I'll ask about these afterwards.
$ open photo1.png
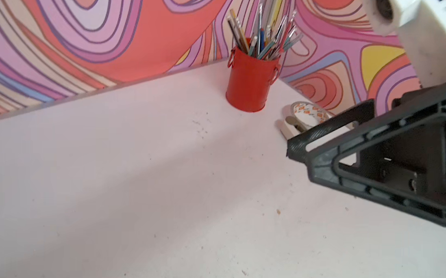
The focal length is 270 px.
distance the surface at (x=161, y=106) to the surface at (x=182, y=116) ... 4.8 cm
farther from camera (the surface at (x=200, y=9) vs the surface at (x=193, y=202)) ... The surface at (x=200, y=9)
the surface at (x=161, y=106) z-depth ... 55.2 cm
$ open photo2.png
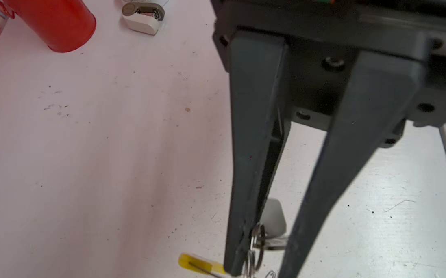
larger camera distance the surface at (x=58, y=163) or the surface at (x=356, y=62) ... The surface at (x=58, y=163)
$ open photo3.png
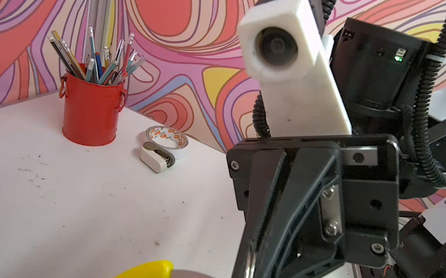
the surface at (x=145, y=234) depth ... 39.4 cm
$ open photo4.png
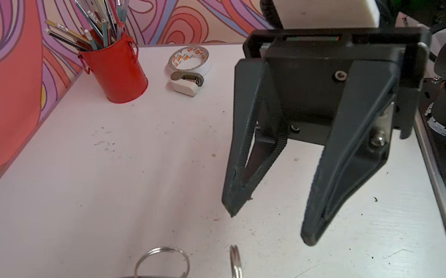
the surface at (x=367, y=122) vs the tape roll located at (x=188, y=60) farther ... The tape roll located at (x=188, y=60)
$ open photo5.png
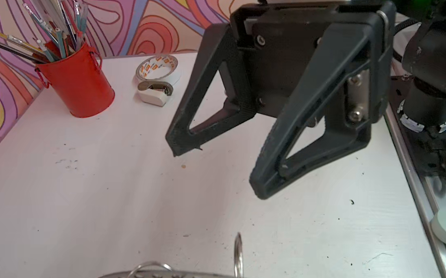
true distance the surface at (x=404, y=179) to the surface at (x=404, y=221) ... 6.1 cm
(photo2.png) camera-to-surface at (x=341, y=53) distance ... 8.6 cm
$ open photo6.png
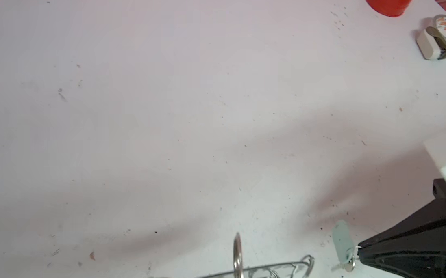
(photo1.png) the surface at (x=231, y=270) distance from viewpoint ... 34.3 cm
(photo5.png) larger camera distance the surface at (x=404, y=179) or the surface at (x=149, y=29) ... The surface at (x=149, y=29)
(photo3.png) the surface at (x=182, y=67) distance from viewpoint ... 71.1 cm
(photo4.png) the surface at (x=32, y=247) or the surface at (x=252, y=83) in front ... The surface at (x=252, y=83)
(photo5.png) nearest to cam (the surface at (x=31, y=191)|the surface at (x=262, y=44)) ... The surface at (x=262, y=44)
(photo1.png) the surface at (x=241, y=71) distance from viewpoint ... 54.4 cm
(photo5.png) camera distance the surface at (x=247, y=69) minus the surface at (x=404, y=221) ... -13.2 cm
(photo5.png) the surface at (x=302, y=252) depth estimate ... 31.8 cm
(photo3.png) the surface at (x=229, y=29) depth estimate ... 64.7 cm
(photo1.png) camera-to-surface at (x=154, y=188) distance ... 41.2 cm
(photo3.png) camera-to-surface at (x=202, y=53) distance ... 68.5 cm
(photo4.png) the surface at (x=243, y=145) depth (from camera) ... 14.1 cm
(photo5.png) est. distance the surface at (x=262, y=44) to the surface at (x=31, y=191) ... 46.1 cm
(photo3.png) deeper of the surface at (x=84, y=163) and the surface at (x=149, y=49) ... The surface at (x=149, y=49)
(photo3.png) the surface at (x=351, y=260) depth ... 15.3 cm
